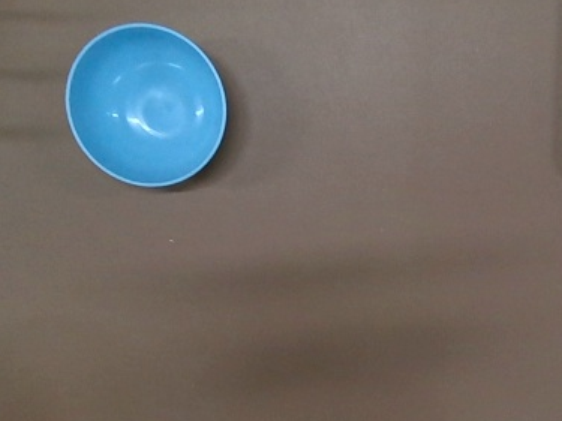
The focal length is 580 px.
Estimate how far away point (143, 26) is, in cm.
47.7
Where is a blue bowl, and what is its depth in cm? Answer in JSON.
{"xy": [143, 89], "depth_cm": 51.9}
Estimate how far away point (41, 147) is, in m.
0.539
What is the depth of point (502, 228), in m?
0.577
